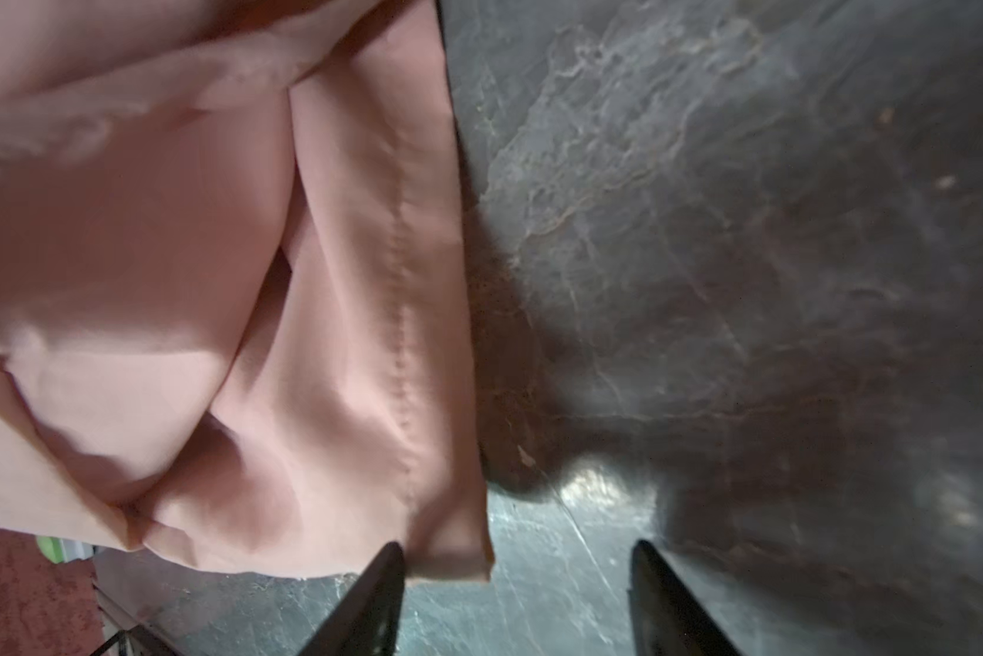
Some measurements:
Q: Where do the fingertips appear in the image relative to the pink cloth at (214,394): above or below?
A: Below.
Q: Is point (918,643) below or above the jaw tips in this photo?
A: Below.
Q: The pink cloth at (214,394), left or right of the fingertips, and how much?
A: Left 10.0 centimeters.
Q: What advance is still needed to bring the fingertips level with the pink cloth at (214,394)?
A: Approximately 5.3 centimeters.
